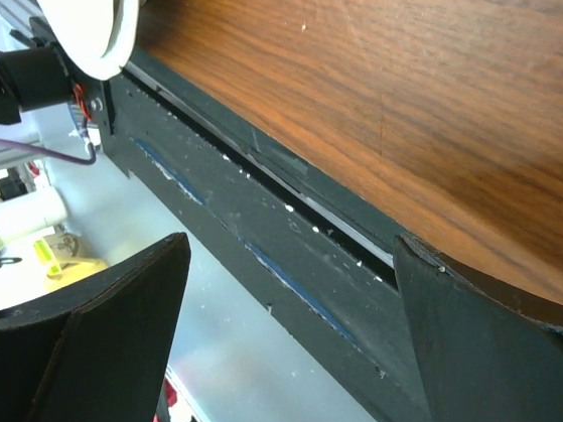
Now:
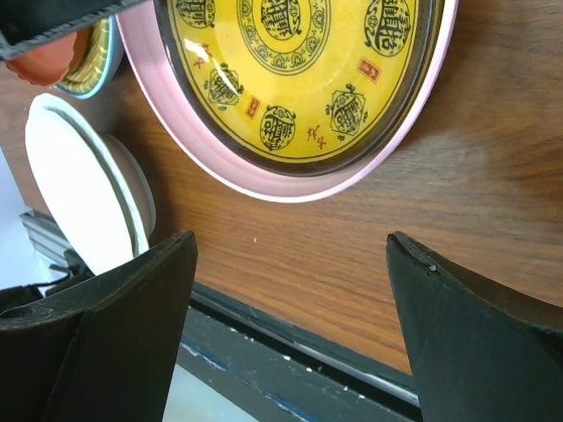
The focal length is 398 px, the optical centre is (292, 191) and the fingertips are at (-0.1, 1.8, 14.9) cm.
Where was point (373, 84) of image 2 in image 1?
out of view
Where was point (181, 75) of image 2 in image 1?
out of view
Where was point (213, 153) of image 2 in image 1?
out of view
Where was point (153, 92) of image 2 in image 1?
out of view
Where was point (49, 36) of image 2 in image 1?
out of view
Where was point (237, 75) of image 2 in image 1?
out of view
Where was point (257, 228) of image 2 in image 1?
[315, 6]
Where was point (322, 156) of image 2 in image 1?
out of view
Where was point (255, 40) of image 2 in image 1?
out of view
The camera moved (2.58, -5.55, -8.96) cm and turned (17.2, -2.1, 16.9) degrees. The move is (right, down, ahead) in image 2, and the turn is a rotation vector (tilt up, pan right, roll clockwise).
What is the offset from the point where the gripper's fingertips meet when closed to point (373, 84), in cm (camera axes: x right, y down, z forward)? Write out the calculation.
Match in image 1: out of view, so can't triangulate
Depth by eye ≈ 16.5 cm
Right of the camera = (x − centre x) × depth / focal length = (373 − 292) × 16.5 / 398 = 3.4 cm
Down from the camera = (y − centre y) × depth / focal length = (84 − 191) × 16.5 / 398 = -4.4 cm
Offset = (right, down, depth) − fingertips = (3.4, -4.4, 16.5) − (-0.1, 1.8, 14.9) = (3.5, -6.2, 1.6) cm
Between the fingers? no
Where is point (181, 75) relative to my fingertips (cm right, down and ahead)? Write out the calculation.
Match in image 1: out of view, so can't triangulate
Depth by eye ≈ 23.2 cm
Right of the camera = (x − centre x) × depth / focal length = (181 − 292) × 23.2 / 398 = -6.5 cm
Down from the camera = (y − centre y) × depth / focal length = (75 − 191) × 23.2 / 398 = -6.8 cm
Offset = (right, down, depth) − fingertips = (-6.5, -6.8, 23.2) − (-0.1, 1.8, 14.9) = (-6.4, -8.6, 8.3) cm
Between the fingers? no
